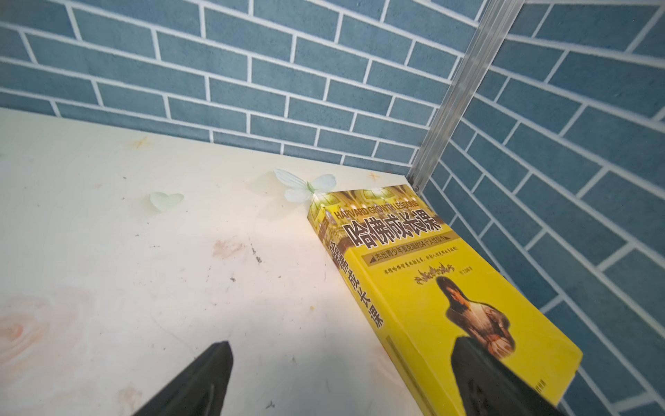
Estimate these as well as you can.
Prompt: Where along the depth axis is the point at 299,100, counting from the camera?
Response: 40.8 cm

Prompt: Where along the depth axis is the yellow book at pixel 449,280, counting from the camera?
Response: 25.1 cm

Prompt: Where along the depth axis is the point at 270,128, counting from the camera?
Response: 42.9 cm

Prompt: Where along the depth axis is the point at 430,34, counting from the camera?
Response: 37.9 cm

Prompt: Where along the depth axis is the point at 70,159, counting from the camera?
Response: 28.5 cm

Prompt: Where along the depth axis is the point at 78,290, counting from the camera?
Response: 18.6 cm

